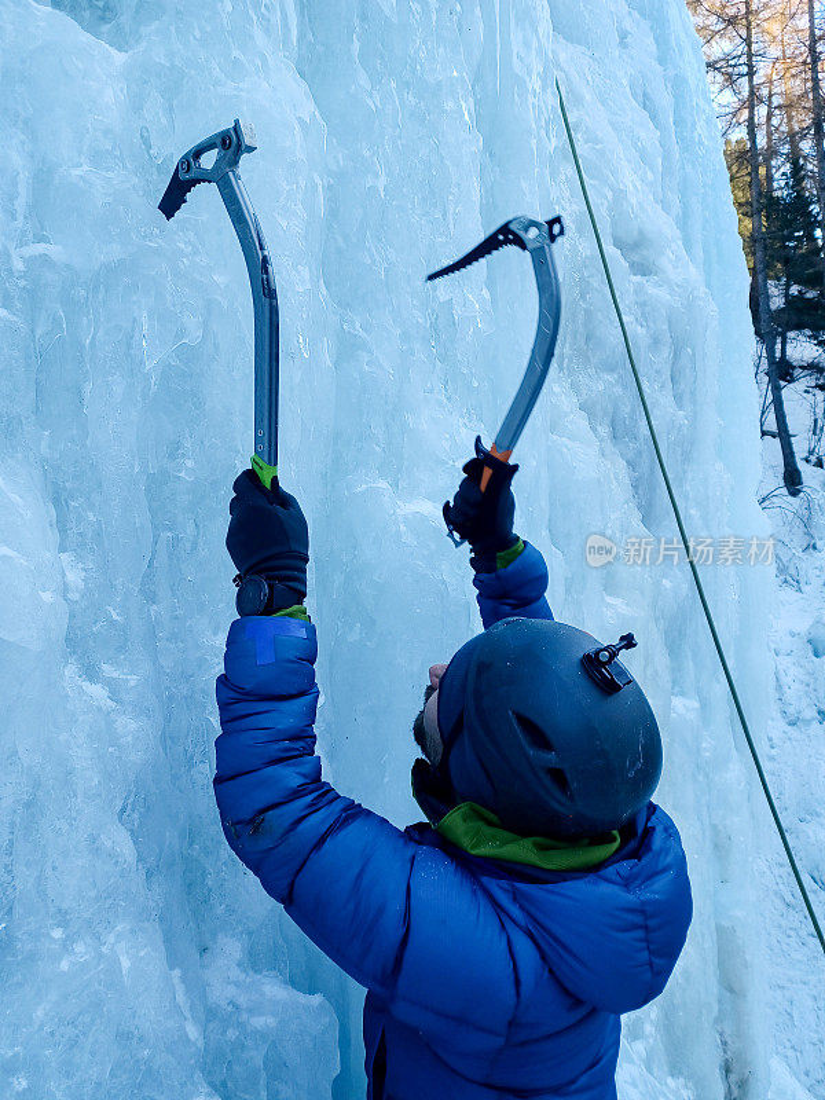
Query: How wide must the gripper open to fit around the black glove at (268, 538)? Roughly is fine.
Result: About 0.09 meters, judging by the image.
